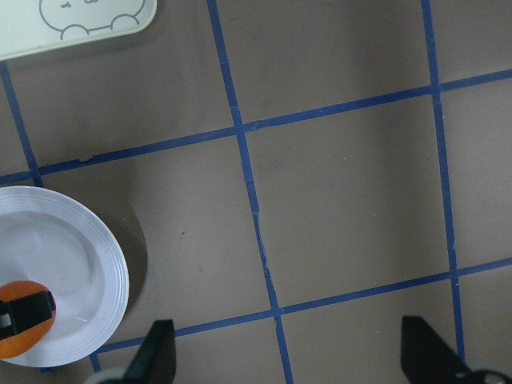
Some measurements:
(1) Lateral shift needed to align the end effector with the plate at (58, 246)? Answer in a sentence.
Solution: The TCP must translate sideways to align with the plate at (58, 246), by 25.3 cm to the left.
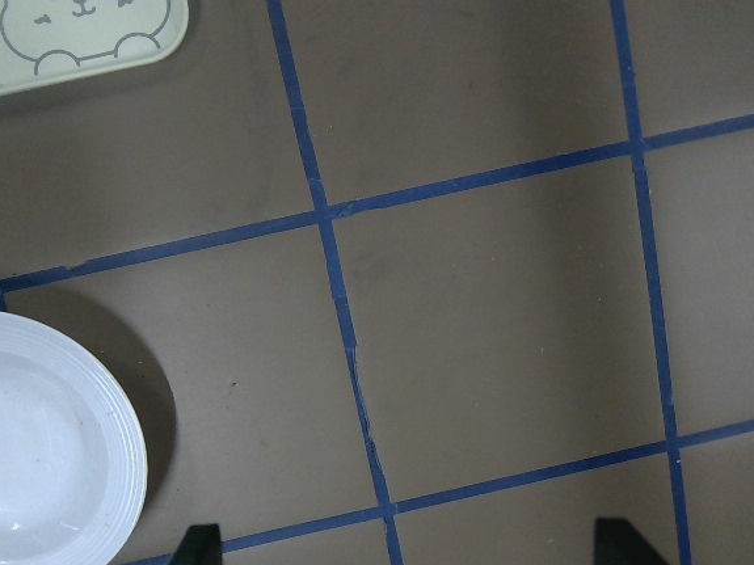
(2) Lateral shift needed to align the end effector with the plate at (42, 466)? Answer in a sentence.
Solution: The TCP must translate sideways to align with the plate at (42, 466), by 25.2 cm to the left.
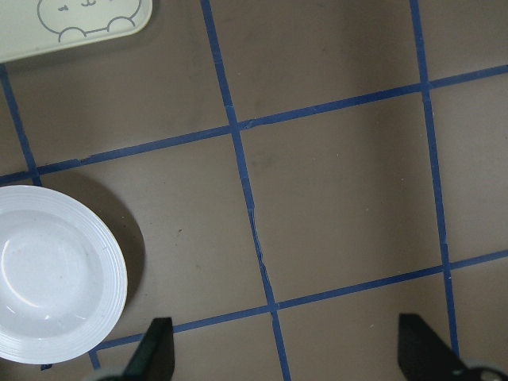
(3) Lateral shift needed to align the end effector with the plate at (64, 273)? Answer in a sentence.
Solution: The TCP must translate sideways to align with the plate at (64, 273), by 25.0 cm to the left.
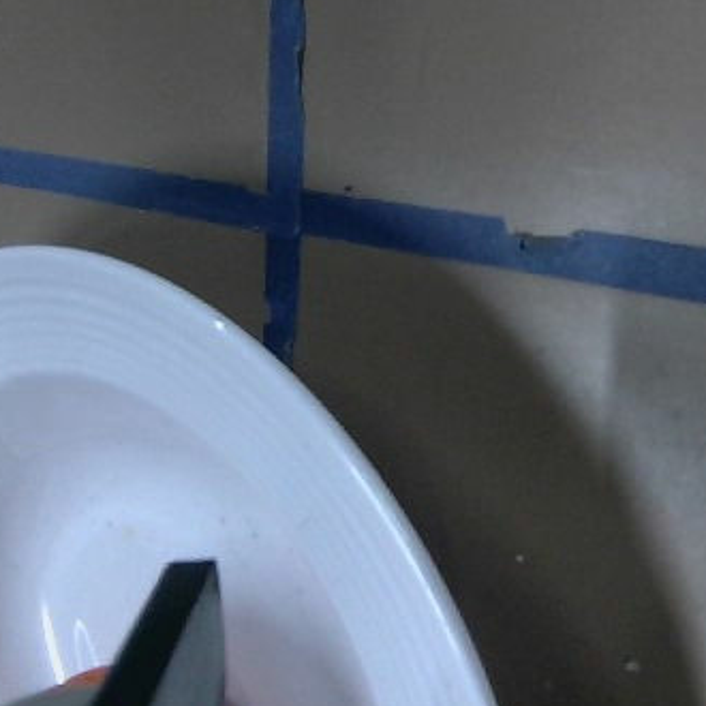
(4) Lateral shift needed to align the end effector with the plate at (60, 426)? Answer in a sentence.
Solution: The TCP must translate sideways to align with the plate, by 10.1 cm to the left.
